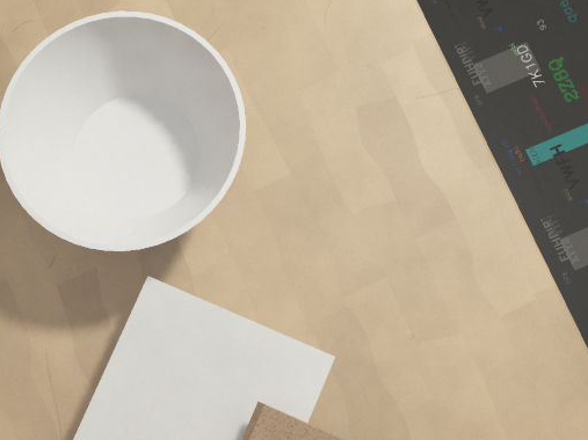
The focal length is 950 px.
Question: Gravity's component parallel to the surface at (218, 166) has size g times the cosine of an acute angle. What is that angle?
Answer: 27 deg.

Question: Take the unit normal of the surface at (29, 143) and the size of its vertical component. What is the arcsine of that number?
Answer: 25 deg.

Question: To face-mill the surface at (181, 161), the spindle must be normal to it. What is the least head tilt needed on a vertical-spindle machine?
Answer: 0 deg.

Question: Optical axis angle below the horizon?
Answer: 79 deg.

